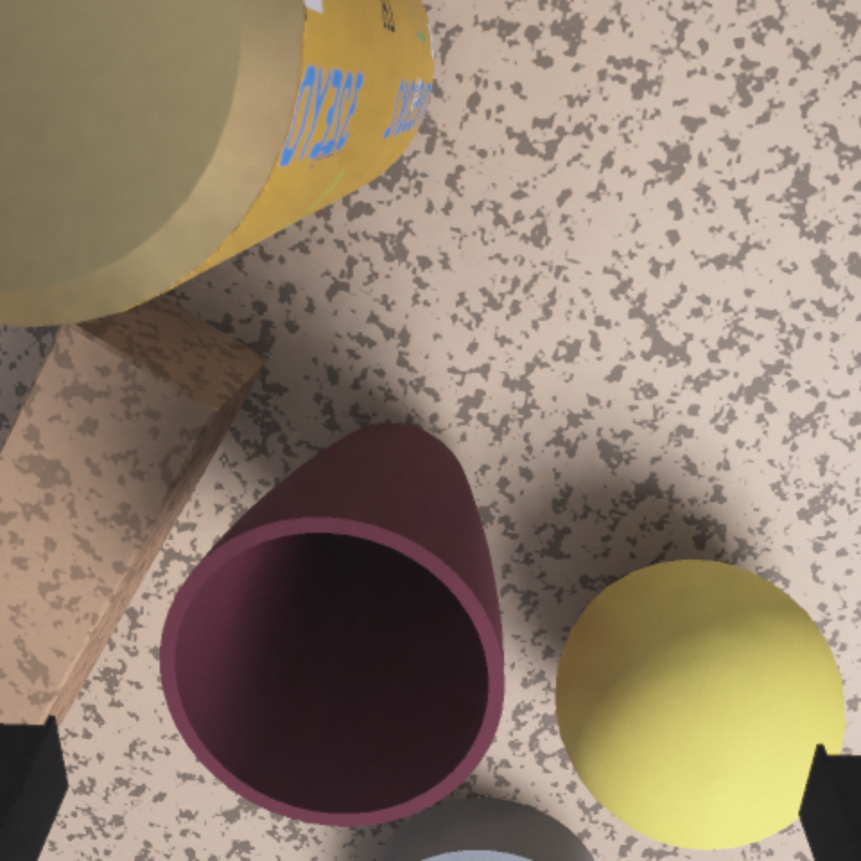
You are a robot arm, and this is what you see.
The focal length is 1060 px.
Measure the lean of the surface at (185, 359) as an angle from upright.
~0 degrees.
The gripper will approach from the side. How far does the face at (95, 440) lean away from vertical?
~90 degrees.
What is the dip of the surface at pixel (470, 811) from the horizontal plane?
~90 degrees.
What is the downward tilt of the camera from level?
~72 degrees.
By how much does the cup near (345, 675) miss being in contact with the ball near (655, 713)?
~21 millimetres.
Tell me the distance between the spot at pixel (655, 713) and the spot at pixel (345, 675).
~59 millimetres.
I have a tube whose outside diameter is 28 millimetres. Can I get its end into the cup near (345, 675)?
Yes.
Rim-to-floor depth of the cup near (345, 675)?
~76 millimetres.
